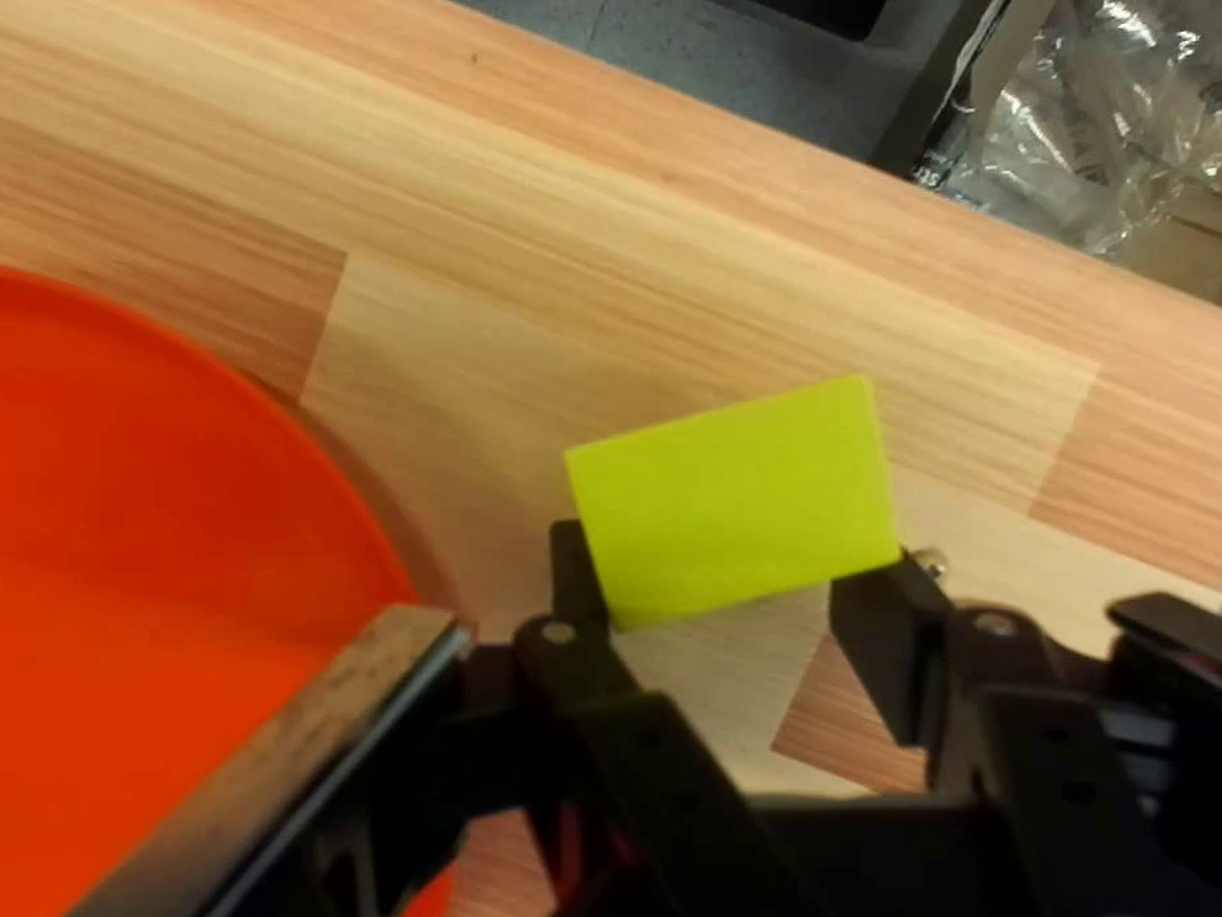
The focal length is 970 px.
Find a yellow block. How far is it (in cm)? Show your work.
Pixel: (732, 497)
Opposite edges: (588, 542), (885, 466)
Span in the image = √((885 - 588)² + (542 - 466)²) = 307 px
Physical span ≈ 4.5 cm
Depth = focal length · physical span / span in the image = 970 · 4.5 / 307 = 14.2 cm
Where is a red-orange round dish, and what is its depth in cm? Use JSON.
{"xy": [57, 559], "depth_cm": 19.3}
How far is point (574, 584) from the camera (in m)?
0.145
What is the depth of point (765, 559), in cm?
14.5
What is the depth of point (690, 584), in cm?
14.5
